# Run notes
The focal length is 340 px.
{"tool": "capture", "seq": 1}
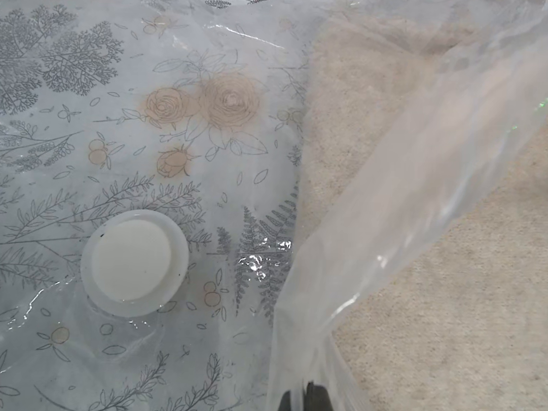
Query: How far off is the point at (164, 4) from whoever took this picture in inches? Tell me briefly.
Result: About 10.4 inches from the camera.
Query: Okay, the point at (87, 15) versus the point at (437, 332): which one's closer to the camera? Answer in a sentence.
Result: That would be the point at (437, 332).
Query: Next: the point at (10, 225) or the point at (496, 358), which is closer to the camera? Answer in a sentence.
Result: The point at (496, 358) is nearer.
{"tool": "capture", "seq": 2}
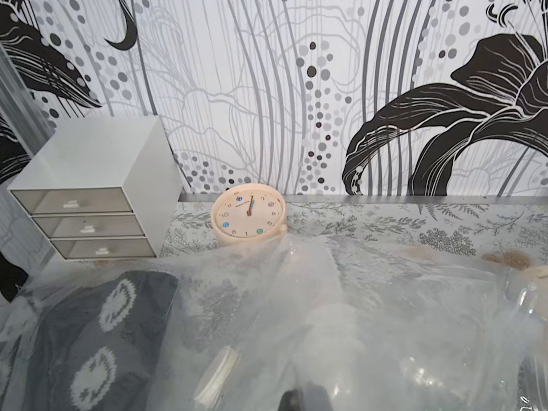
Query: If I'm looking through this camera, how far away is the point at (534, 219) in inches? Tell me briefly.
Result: Roughly 21.4 inches from the viewpoint.
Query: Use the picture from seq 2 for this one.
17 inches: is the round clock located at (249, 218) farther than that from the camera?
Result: yes
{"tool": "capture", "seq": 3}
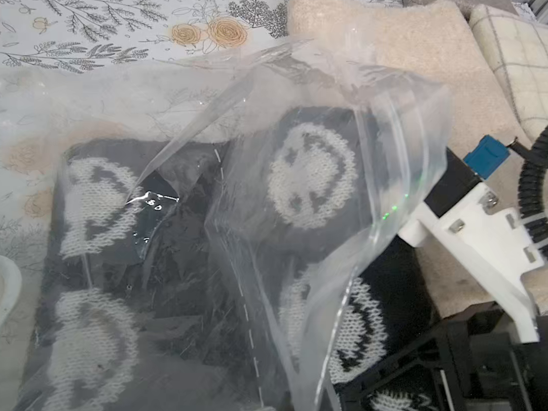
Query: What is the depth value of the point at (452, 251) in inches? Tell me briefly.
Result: Roughly 5.8 inches from the viewpoint.
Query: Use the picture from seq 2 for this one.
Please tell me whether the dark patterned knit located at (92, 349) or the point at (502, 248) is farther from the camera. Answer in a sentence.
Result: It would be the point at (502, 248).
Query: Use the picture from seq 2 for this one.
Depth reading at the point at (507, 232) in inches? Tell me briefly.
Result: Looks like 20.9 inches.
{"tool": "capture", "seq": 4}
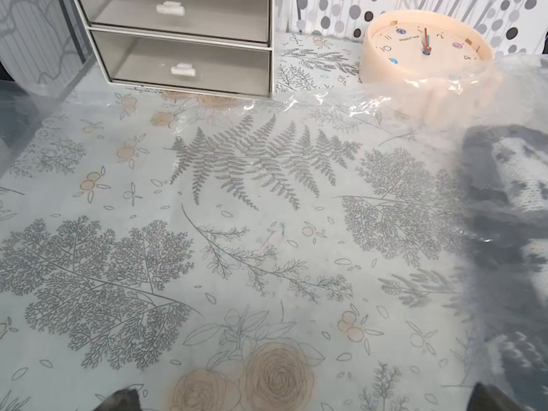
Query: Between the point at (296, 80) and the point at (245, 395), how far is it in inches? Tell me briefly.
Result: roughly 10.6 inches
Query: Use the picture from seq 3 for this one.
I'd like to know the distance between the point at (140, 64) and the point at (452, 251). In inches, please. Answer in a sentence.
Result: They're about 11.5 inches apart.
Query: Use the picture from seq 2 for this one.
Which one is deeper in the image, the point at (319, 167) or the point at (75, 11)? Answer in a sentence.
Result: The point at (319, 167) is the more distant one.
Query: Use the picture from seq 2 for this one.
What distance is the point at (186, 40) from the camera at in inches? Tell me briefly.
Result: Roughly 19.9 inches from the viewpoint.
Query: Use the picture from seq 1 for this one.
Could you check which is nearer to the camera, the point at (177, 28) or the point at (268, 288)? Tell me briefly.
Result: The point at (268, 288), I think.
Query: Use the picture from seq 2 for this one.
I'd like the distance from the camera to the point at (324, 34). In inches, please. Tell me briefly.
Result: About 18.8 inches from the camera.
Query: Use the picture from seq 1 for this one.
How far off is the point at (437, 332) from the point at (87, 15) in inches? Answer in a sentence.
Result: I get 11.8 inches.
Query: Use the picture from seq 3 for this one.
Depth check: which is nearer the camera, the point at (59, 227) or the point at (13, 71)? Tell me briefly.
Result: Closer: the point at (59, 227)
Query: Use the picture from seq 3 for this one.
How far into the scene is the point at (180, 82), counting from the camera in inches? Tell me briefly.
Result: Estimated at 12.4 inches.
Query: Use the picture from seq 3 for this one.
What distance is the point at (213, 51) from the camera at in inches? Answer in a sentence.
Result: It's about 13.4 inches away.
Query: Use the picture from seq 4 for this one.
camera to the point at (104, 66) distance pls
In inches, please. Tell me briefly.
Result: 12.6 inches, roughly.
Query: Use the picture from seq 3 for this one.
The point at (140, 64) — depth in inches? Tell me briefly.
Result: 12.4 inches or so.
